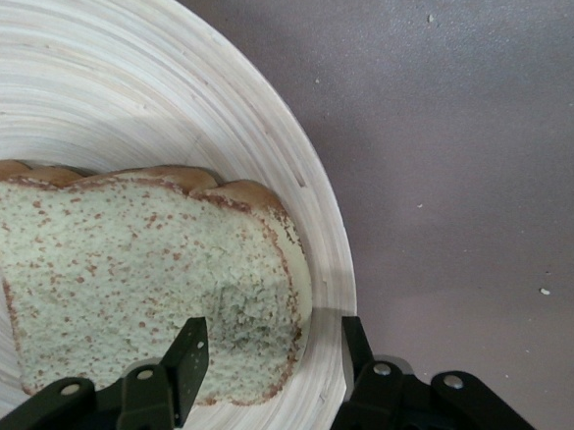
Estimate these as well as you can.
Along the hand's up/down axis, how far is the bread near <112, 257> from the gripper's pointing line? Answer: 32 mm up.
how much do i slide the jaws over and up or down so they're lined up on the plate near <105, 77> Answer: 68 mm left, then 109 mm up.
Please report the distance between the lens and the plate near <105, 77>. Answer: 154 mm.
